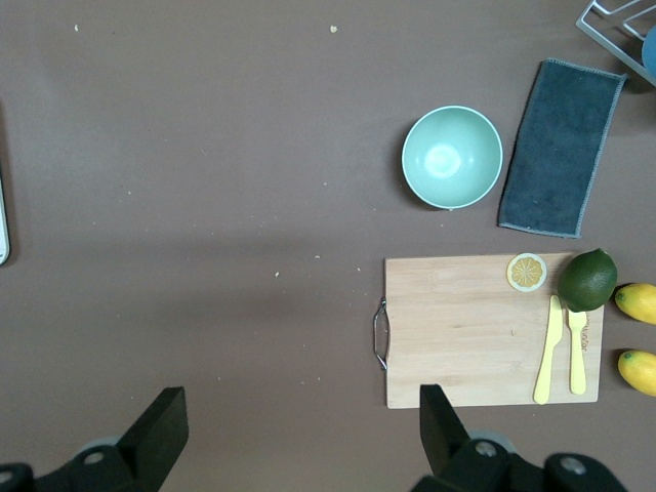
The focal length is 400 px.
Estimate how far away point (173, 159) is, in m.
0.569
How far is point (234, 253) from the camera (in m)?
0.589
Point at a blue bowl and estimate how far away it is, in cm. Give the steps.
Location: (452, 158)
Edge pixels: (416, 193), (488, 121)
Size in the image = sqrt((488 - 416)^2 + (193 - 121)^2) = 102 px
Physical size ≈ 13.3 cm
Depth = focal length * physical size / size in the image = 400 * 13.3 / 102 = 52.2 cm
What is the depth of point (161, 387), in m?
0.620
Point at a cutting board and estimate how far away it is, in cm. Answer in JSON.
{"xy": [467, 333], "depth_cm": 59.6}
